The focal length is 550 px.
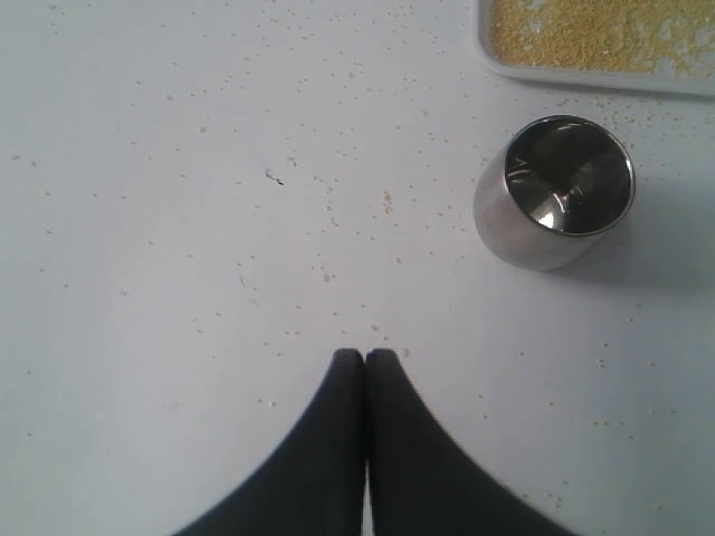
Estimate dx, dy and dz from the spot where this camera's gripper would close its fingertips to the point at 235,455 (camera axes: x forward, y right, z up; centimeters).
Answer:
(17.8, -6.7, -8.2)

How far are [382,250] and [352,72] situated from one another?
12.9 cm

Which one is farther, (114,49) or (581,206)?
(114,49)

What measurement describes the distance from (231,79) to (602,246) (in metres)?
0.263

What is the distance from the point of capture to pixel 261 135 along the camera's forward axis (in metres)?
0.359

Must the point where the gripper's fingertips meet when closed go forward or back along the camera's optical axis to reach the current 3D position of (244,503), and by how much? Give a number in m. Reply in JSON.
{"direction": "back", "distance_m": 0.055}

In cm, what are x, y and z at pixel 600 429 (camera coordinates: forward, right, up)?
(30.8, 13.5, -10.3)

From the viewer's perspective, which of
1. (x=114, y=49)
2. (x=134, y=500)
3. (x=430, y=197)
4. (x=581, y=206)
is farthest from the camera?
(x=114, y=49)

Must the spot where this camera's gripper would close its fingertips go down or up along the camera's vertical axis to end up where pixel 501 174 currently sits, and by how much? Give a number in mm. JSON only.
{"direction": "up", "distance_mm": 67}

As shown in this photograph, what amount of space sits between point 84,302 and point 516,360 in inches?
9.95

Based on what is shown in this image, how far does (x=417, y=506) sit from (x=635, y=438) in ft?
0.965

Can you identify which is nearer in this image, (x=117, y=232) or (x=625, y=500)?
(x=625, y=500)

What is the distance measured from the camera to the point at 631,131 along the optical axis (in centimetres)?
36.8

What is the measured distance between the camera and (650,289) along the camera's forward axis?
1.098ft

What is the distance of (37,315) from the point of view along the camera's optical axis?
319 mm

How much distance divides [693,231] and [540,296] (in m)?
0.109

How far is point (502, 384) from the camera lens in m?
0.314

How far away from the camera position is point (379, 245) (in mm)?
339

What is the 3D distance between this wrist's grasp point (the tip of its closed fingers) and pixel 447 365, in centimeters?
20.7

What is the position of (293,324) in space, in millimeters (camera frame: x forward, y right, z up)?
(321, -37, -48)

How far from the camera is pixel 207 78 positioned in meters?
0.371

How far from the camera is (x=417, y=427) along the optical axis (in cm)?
8.4

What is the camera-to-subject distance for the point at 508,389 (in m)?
0.313

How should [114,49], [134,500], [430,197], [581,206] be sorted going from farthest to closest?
[114,49] → [430,197] → [581,206] → [134,500]

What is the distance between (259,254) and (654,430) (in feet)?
0.806

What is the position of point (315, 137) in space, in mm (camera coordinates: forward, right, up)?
(360, -27, 69)
